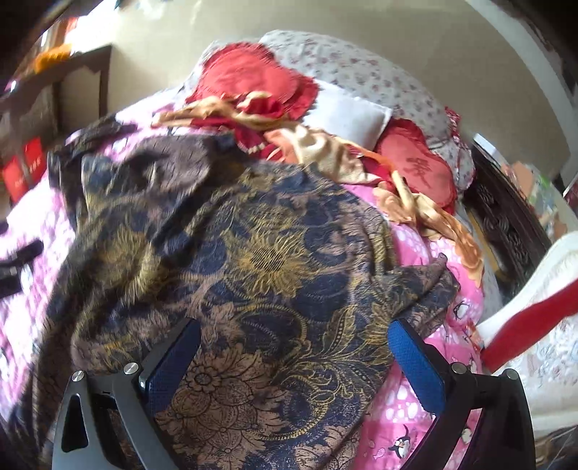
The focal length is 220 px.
Between the spot at pixel column 364, row 135 and the spot at pixel column 111, row 312, the object deeper in the scene is the spot at pixel column 364, row 135.
Between the spot at pixel column 148, row 110 and the spot at pixel column 426, row 107, the object deeper in the scene is the spot at pixel column 426, row 107.
Between the spot at pixel column 324, row 264 and the spot at pixel column 468, row 319, the object deeper in the scene is the spot at pixel column 468, row 319.
